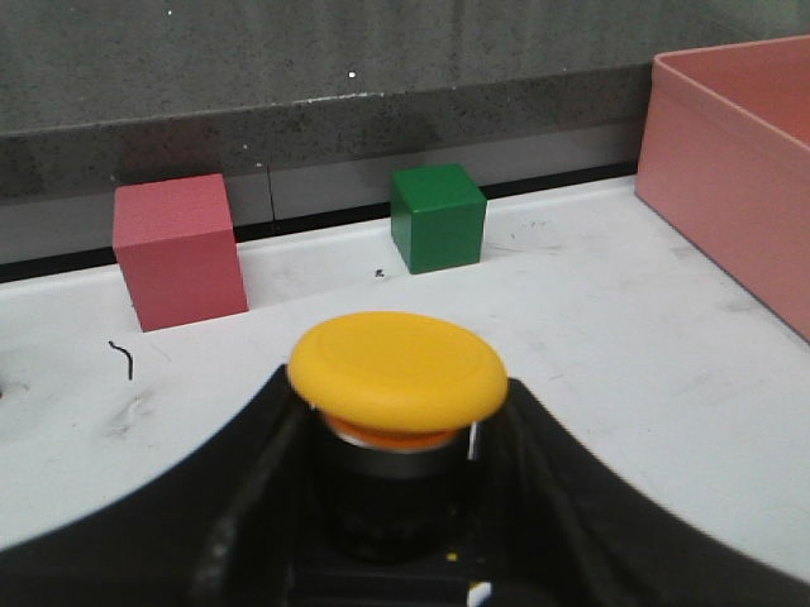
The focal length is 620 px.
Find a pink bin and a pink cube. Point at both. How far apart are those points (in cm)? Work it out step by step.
Pink bin: at (724, 167), depth ~ 37.9 cm
Pink cube: at (172, 233), depth ~ 32.7 cm
Gap in the image plane ~ 31.8 cm
Depth gap = 37.9 - 32.7 = 5.2 cm
Distance = sqrt(gap in the image plane**2 + depth gap**2) = sqrt(31.8**2 + 5.2**2) = 32.2 cm
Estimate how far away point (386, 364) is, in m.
0.106
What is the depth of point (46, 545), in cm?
6.1
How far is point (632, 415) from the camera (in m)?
0.315
